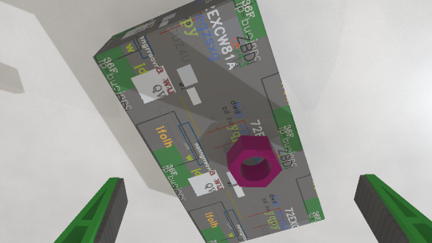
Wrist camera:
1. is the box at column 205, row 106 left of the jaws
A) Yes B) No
A
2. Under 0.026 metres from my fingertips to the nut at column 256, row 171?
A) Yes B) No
A
